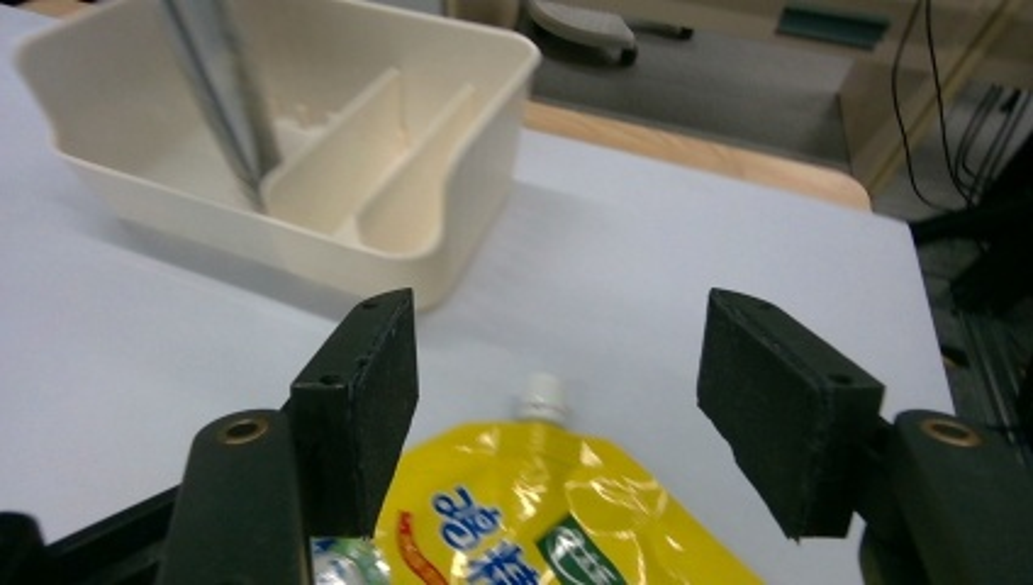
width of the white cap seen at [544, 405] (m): 0.016
